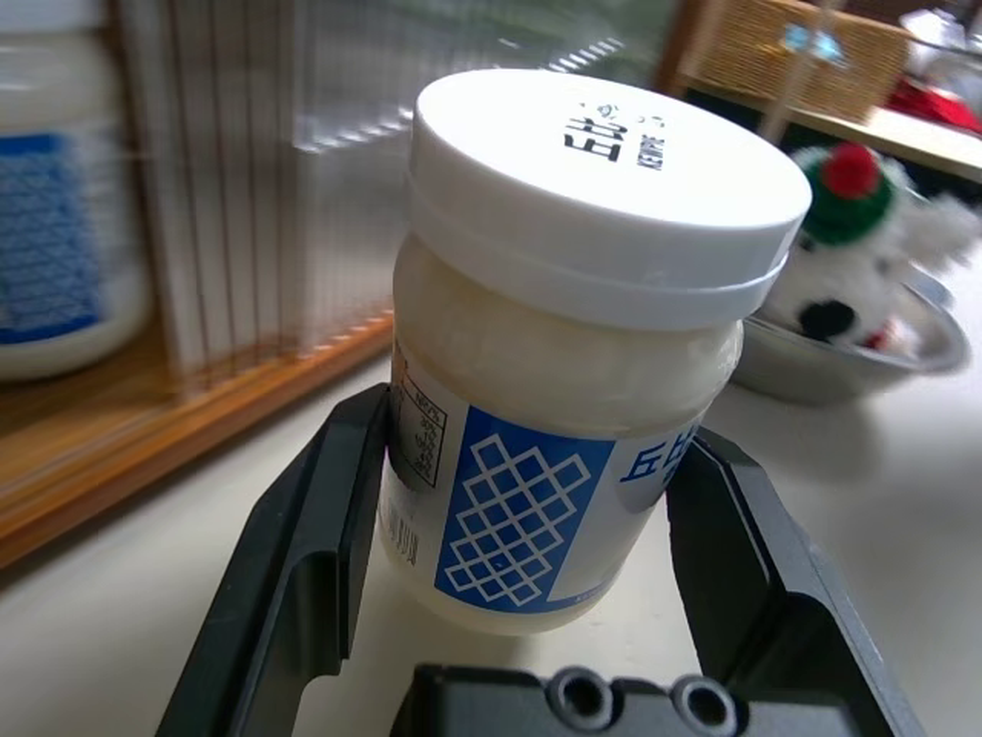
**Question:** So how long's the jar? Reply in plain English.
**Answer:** Probably 97 millimeters.

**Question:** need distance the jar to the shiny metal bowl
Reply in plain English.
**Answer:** Estimated: 203 millimeters.

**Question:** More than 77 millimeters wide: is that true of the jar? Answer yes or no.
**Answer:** no

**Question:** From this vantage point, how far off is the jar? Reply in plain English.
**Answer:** The camera is 73 millimeters from the jar.

